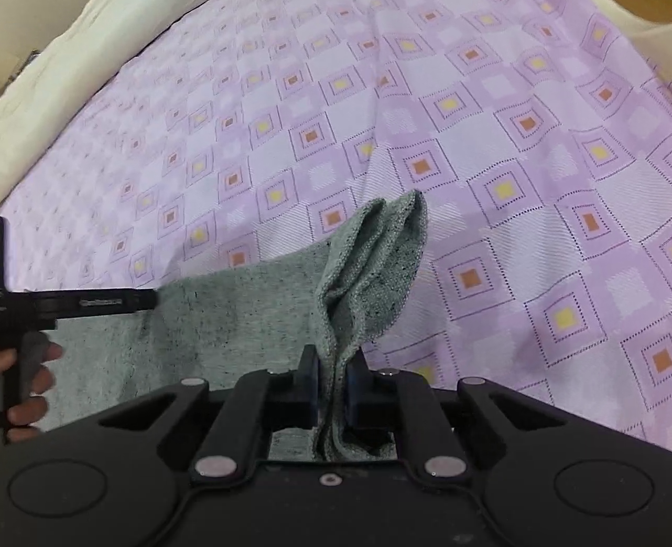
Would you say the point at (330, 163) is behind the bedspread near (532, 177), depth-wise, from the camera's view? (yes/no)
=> Yes.
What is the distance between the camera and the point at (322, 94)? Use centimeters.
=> 35.1 centimeters.
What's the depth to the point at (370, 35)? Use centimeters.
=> 35.9 centimeters.
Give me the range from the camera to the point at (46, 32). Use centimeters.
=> 156.3 centimeters.
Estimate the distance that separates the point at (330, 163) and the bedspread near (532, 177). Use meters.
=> 0.160 meters.
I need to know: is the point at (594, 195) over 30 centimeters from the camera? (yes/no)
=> No.
